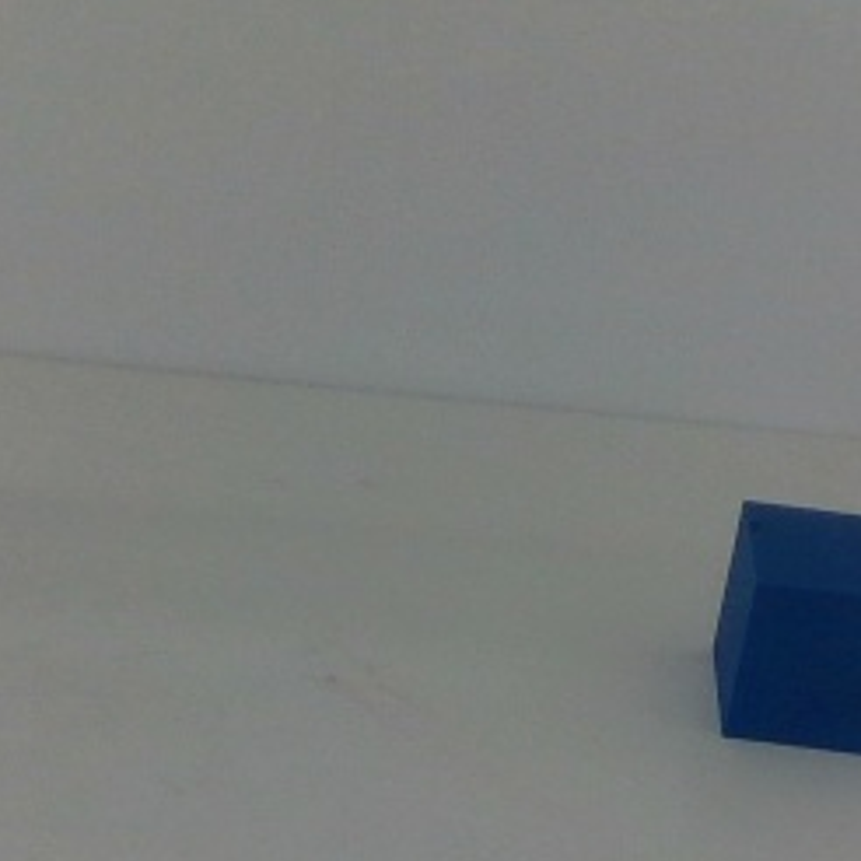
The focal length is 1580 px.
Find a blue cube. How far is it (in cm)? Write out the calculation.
Position in the image: (831, 617)
Opposite edges: (812, 747), (843, 515)
Size in the image = sqrt((843 - 812)^2 + (747 - 515)^2) = 234 px
Actual size ≈ 6.9 cm
Depth = focal length * actual size / size in the image = 1580 * 6.9 / 234 = 46.6 cm
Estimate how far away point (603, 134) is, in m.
0.609
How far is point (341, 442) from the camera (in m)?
0.602
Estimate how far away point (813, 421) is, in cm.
66.8
